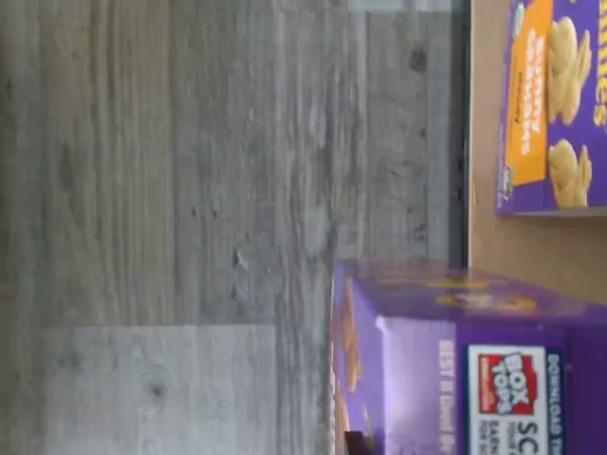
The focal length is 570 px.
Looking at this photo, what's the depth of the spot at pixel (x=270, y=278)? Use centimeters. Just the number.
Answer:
45.9
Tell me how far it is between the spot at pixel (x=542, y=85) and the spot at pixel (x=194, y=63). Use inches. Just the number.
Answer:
10.5
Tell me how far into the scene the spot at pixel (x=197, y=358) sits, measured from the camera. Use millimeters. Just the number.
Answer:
460
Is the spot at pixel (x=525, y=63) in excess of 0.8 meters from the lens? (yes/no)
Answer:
No
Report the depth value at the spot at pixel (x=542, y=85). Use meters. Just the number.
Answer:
0.311
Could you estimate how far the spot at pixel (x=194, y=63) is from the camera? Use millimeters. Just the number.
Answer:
456
